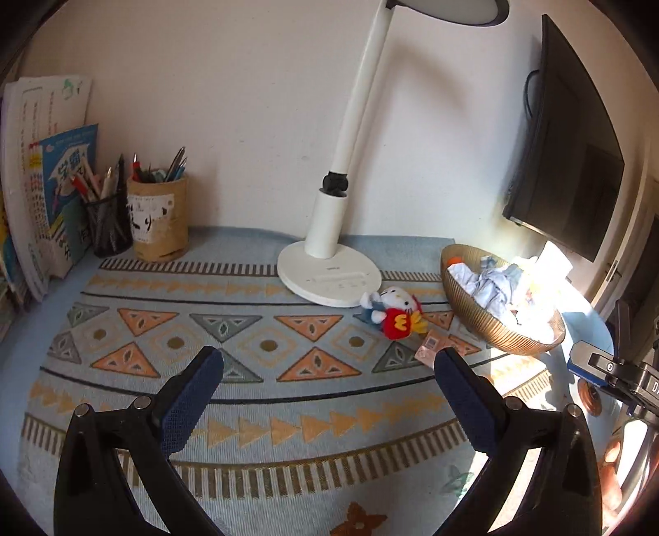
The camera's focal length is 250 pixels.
Question: Is the spot at pixel x=161, y=214 located more distant from the camera compared to the spot at pixel x=467, y=138? Return a boolean.
Answer: False

Question: How much further from the lens than the spot at pixel x=154, y=222 is the spot at pixel x=350, y=191? Give it in centimetres.
Answer: 14.8 centimetres.

Question: Quick one: depth of the spot at pixel x=211, y=162? Give it in centimetres.
Answer: 34.4 centimetres.

Question: The spot at pixel x=432, y=440 is how far from the camera? Give it in centimetres.
Answer: 19.0 centimetres.

Question: How far from the camera would you say the spot at pixel x=426, y=295 is? Give it in centimetres.
Answer: 40.5 centimetres.

